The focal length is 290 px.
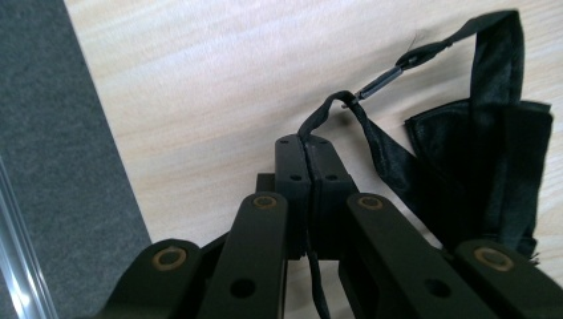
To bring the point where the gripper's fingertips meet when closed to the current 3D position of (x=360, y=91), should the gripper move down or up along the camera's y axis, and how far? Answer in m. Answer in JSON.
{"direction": "up", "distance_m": 0.030}

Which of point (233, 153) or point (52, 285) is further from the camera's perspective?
point (52, 285)

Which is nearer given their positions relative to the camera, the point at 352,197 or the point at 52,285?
the point at 352,197

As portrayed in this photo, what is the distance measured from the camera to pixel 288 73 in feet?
0.394

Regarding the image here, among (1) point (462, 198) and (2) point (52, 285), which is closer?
(1) point (462, 198)

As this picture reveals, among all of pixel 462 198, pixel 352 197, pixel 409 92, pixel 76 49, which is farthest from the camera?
pixel 76 49

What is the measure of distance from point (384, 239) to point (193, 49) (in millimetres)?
103

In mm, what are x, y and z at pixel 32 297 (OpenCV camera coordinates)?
(-761, 419, 876)

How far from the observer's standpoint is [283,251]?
6.0 centimetres

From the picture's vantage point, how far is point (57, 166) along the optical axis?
2.838 feet

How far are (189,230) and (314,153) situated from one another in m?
0.067

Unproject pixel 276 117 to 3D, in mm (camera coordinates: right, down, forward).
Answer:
(-2, -18, 121)

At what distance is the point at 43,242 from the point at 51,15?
0.679m

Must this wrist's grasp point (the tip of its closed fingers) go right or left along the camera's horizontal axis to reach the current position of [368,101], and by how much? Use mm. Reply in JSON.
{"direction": "right", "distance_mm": 27}

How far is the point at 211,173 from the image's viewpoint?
0.123 meters

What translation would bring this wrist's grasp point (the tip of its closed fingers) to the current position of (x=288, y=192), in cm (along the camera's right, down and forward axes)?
(-0.8, 0.7, -2.9)

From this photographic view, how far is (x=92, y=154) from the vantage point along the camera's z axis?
2.832 feet

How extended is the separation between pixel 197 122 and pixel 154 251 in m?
0.070

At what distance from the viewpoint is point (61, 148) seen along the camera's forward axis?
861 mm

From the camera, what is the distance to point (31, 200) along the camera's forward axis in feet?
2.867

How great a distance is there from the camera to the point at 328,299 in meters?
0.127

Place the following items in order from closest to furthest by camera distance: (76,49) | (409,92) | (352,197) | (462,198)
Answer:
1. (352,197)
2. (462,198)
3. (409,92)
4. (76,49)

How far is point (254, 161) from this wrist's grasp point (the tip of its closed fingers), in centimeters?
2.4

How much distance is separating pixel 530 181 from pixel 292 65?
0.332ft

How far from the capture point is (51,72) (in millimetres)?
841

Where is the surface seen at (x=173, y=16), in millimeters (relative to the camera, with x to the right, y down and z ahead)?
(-44, -59, 117)

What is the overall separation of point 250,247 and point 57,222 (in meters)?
1.079
